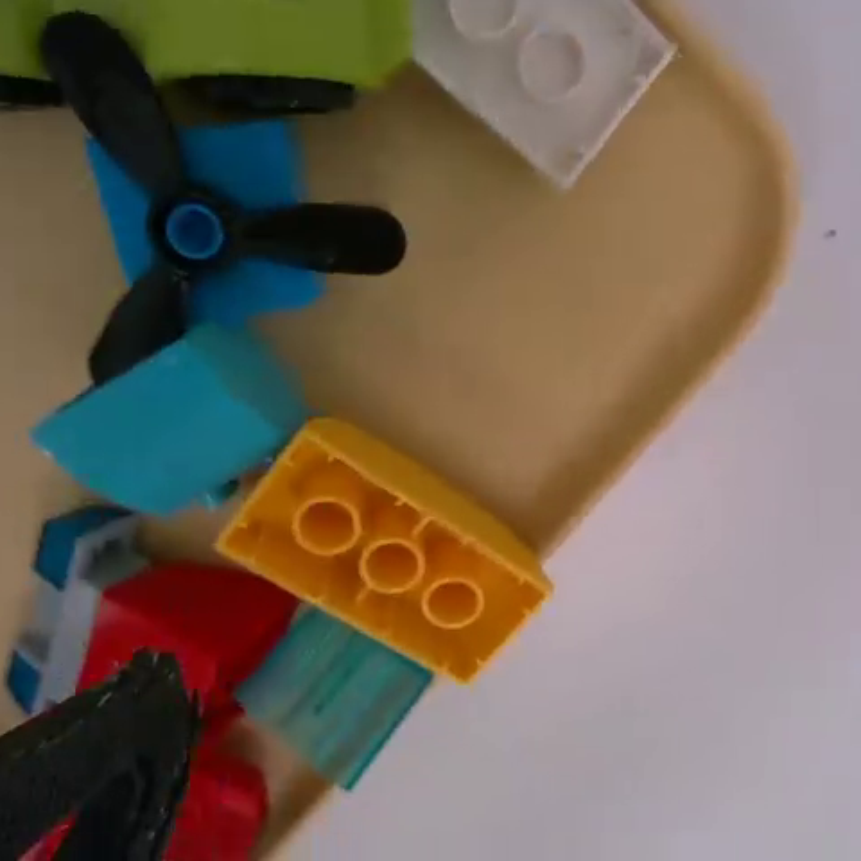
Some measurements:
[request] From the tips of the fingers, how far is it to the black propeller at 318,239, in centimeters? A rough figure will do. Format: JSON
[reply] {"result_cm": 8}
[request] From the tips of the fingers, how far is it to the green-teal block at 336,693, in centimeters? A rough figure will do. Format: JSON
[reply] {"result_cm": 8}
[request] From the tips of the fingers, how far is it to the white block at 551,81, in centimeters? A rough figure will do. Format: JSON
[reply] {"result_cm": 11}
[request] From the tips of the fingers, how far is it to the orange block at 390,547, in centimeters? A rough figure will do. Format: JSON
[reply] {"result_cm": 6}
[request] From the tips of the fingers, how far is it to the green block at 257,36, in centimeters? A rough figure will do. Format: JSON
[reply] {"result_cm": 10}
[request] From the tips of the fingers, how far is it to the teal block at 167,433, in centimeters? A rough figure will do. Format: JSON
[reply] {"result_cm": 8}
